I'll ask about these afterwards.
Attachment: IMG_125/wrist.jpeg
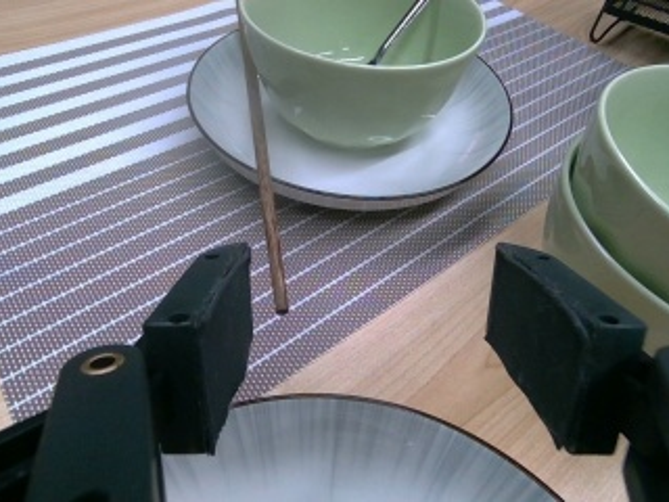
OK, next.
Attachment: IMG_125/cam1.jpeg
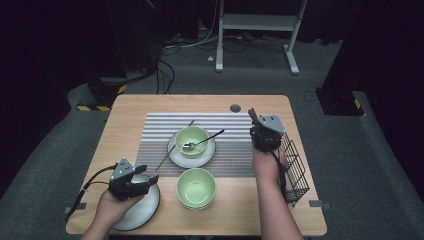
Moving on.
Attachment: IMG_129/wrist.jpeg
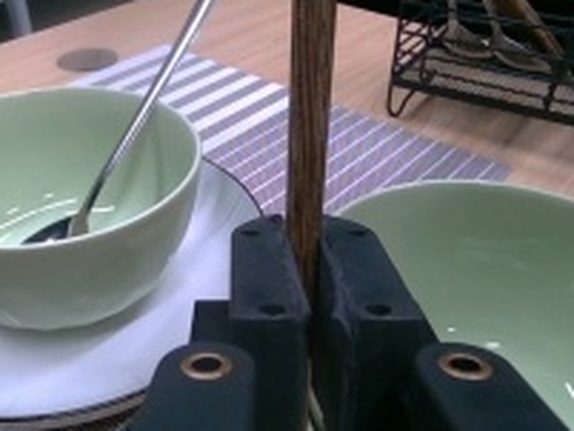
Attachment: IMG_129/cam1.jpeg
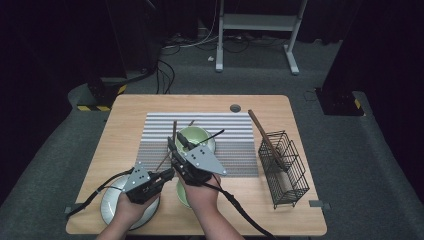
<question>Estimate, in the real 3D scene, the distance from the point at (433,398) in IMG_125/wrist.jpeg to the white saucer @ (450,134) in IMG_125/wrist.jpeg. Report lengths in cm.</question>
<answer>Around 15.7 cm, point to point.</answer>
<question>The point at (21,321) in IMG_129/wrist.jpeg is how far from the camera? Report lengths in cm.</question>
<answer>Around 22.3 cm.</answer>
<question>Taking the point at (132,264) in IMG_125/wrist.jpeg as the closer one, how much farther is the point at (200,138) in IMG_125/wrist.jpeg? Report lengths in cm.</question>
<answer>Looks like 5.8 cm.</answer>
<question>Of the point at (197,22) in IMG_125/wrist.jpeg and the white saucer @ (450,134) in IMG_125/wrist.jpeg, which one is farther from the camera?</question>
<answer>The point at (197,22) in IMG_125/wrist.jpeg sits farther back.</answer>
